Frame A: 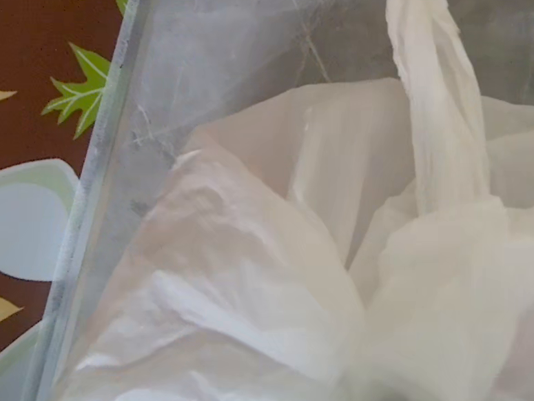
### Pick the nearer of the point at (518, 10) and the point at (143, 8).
the point at (518, 10)

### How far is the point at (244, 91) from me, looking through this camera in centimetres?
~24.2 cm

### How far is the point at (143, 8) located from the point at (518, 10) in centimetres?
~24.9 cm

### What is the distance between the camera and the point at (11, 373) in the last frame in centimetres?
~34.7 cm

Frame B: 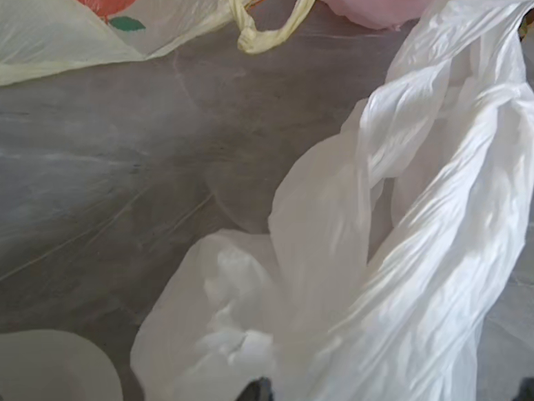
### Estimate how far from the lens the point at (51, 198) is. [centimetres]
~39.8 cm

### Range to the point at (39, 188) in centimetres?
~40.1 cm

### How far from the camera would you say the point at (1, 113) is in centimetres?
~42.6 cm

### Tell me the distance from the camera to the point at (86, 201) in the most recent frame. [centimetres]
~40.0 cm

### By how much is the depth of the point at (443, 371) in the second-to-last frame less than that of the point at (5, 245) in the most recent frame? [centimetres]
29.5 cm

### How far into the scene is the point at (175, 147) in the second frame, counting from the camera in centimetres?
~43.3 cm

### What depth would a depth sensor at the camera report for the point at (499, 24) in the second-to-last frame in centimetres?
~18.0 cm

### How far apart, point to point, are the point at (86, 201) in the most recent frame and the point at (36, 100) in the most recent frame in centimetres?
~10.1 cm

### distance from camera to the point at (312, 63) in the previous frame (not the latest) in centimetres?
~22.5 cm

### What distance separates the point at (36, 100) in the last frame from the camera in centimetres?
~43.7 cm

